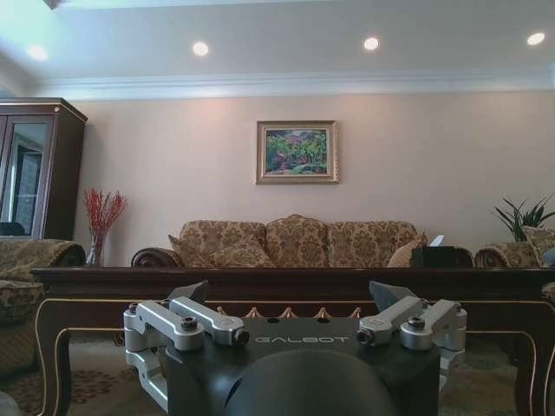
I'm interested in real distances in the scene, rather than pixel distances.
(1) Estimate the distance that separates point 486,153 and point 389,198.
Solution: 1.06 metres
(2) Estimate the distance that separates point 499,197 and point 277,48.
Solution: 2.51 metres
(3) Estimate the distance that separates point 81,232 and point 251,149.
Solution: 1.87 metres
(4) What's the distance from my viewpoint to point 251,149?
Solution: 3.39 metres
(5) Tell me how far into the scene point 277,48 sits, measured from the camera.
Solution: 3.11 metres
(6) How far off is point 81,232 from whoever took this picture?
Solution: 3.32 metres
